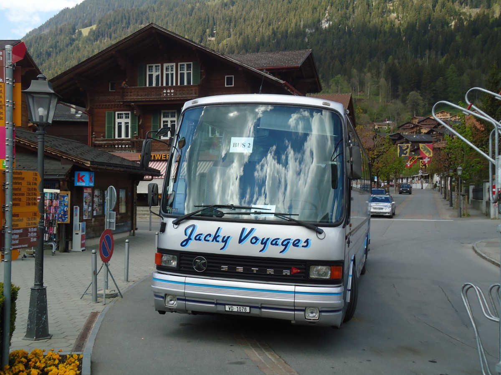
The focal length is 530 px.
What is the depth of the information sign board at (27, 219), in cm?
544.9
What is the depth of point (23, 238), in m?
5.430
